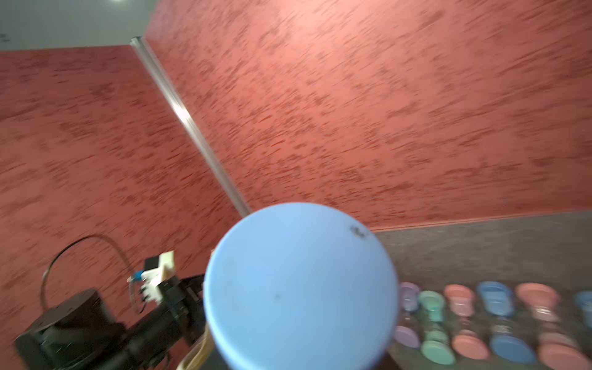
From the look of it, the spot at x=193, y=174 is 0.848 meters from the camera.
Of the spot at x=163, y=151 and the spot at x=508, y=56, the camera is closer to the spot at x=508, y=56.
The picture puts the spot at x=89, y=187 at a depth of 0.606 meters.
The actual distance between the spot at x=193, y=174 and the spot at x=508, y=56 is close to 0.948 meters.
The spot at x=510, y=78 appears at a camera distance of 0.398 meters.
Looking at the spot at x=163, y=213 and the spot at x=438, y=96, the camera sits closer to the spot at x=438, y=96.
